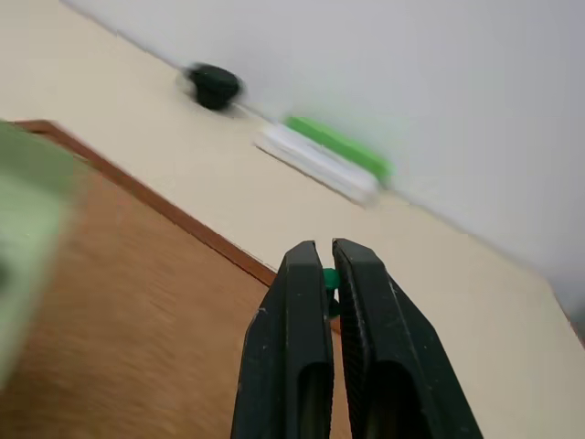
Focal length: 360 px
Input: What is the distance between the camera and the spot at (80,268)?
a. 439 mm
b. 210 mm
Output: b
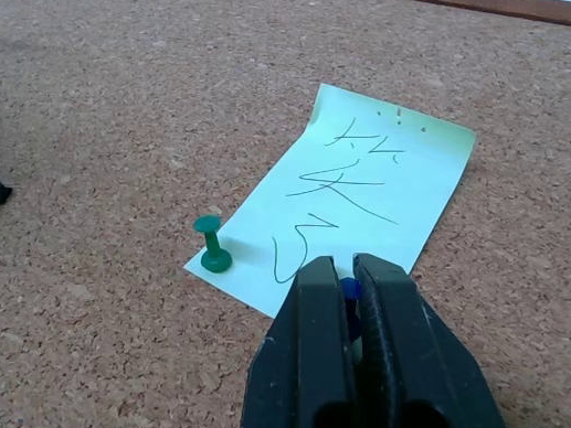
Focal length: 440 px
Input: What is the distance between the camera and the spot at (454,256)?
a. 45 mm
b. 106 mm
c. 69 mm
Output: b
